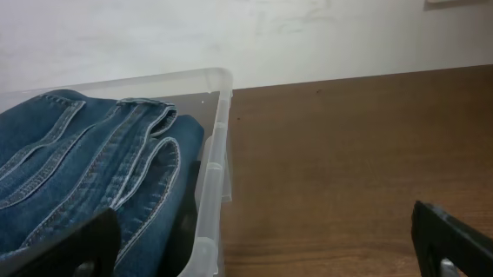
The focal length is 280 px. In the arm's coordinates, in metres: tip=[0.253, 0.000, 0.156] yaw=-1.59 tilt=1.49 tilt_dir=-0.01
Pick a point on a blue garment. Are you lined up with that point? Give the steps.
Blue garment: pixel (78, 152)
Spot straight below the gripper: below the picture
Offset right in the picture ~ -0.160 m
Offset up in the picture ~ 0.134 m
Picture right, in the arm's axes = (cos(yaw), sin(yaw)) = (cos(-1.59), sin(-1.59)) = (-0.019, -1.000)
Picture up, in the arm's axes = (-sin(yaw), cos(yaw)) = (1.000, -0.019)
Move = offset right * picture right + offset up * picture up = -0.160 * (-0.019, -1.000) + 0.134 * (1.000, -0.019) = (0.137, 0.157) m
New position = tip + move = (0.253, 0.000) + (0.137, 0.157) = (0.390, 0.157) m
Distance to move = sqrt(0.137**2 + 0.157**2) = 0.208 m
Lined up (within 0.02 m)? 0.208 >= 0.02, so no
